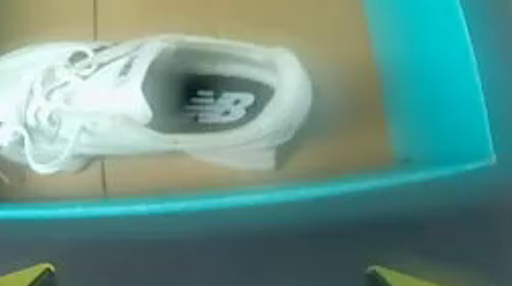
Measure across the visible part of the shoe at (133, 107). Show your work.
Actual size: about 7.1 cm
Edge pixels: (132, 42), (135, 153)
Size in the image = sqrt((135 - 132)^2 + (153 - 42)^2) = 111 px
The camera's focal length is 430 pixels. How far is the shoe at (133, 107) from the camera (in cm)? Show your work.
Depth = focal length * actual size / size in the image = 430 * 7.1 / 111 = 27.5 cm
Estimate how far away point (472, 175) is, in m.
0.360
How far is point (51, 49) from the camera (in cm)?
31.7
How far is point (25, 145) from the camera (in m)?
0.280
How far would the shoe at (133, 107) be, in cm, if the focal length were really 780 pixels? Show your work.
Depth = focal length * actual size / size in the image = 780 * 7.1 / 111 = 49.9 cm
